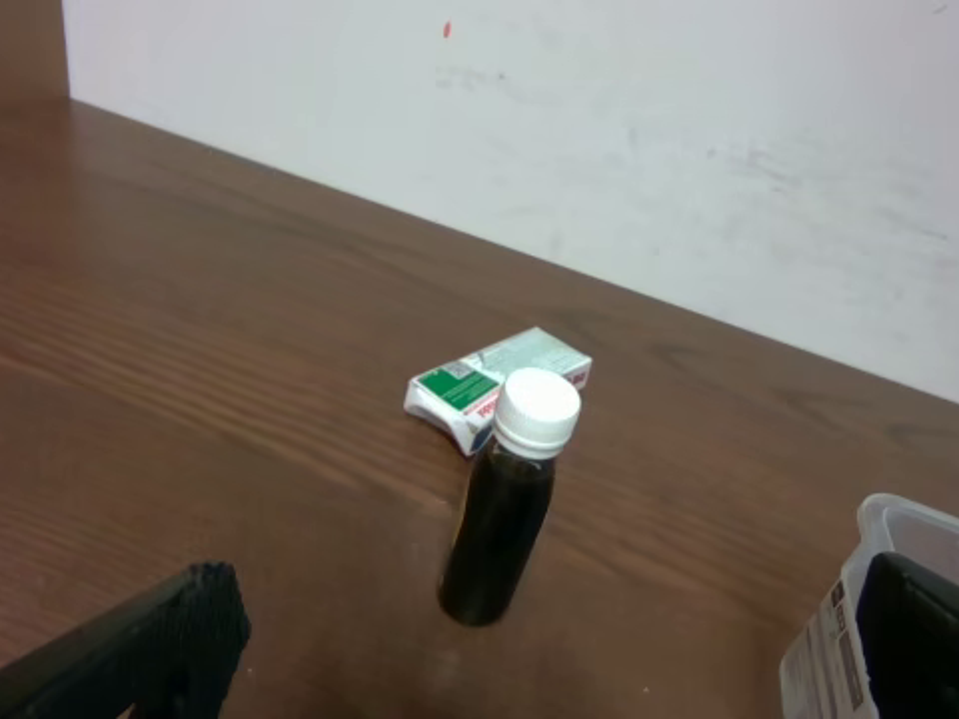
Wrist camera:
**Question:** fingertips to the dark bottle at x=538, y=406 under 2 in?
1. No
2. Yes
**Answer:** 1

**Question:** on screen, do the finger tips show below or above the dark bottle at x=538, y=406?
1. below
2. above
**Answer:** 1

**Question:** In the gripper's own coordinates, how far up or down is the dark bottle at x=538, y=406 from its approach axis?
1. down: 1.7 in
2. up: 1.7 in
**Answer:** 1

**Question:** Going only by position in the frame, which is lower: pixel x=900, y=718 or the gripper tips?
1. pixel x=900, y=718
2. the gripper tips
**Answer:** 1

